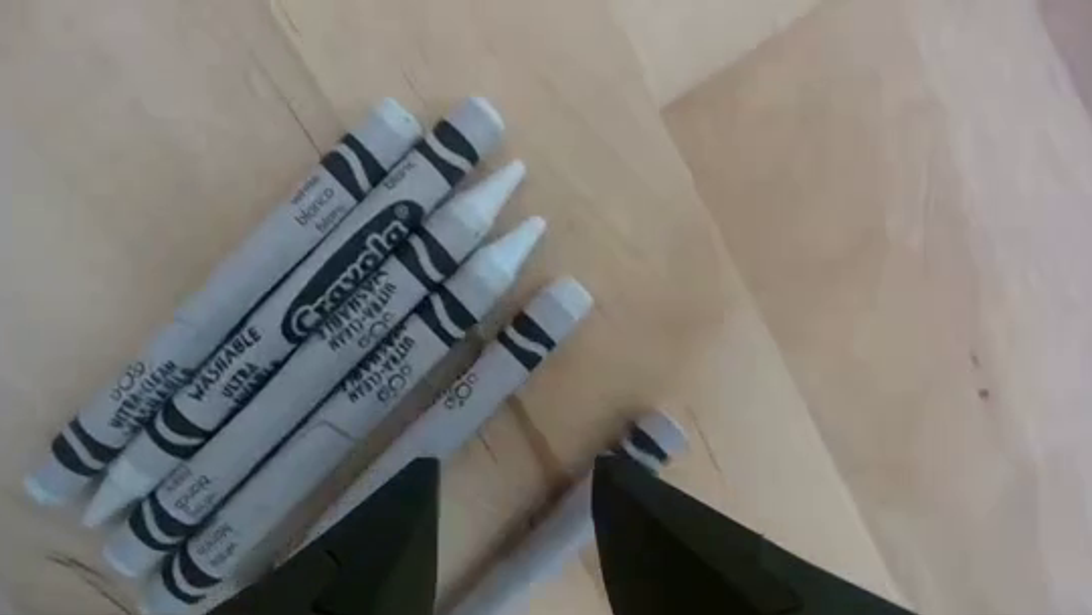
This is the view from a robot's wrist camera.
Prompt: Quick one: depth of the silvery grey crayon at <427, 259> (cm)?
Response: 10.2

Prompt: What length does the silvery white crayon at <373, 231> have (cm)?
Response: 8.3

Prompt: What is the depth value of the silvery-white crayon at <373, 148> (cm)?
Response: 9.9

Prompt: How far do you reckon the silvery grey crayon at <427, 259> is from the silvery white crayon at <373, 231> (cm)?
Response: 0.9

